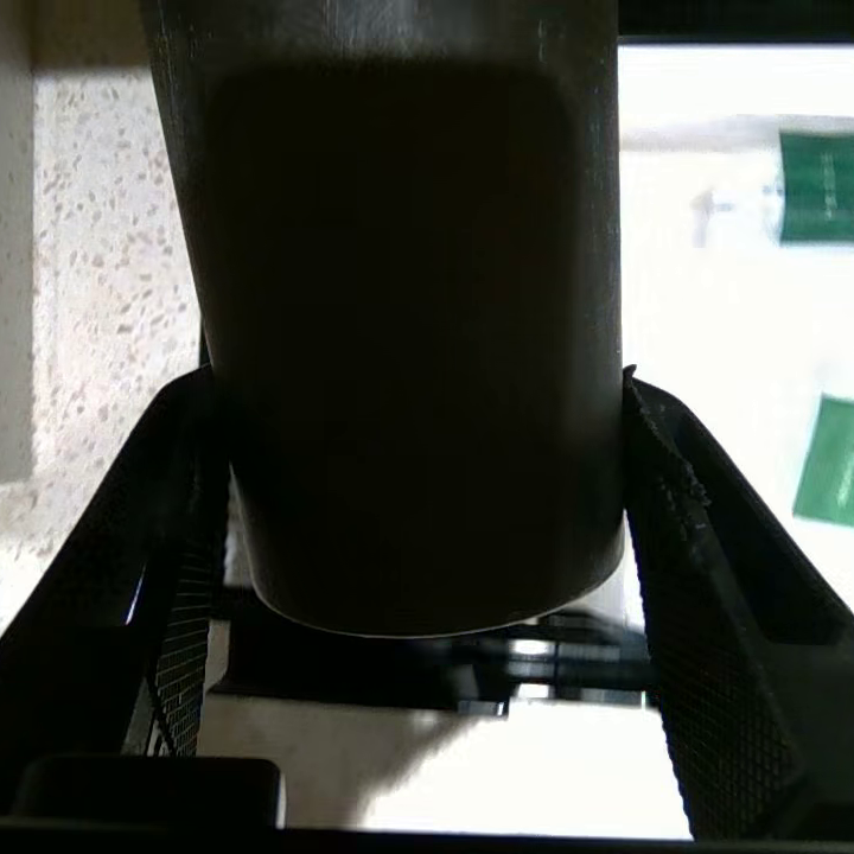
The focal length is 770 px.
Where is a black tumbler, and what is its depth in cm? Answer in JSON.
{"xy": [390, 126], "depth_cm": 8.9}
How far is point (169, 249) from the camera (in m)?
0.27
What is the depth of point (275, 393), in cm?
10.4
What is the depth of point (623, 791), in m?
0.27
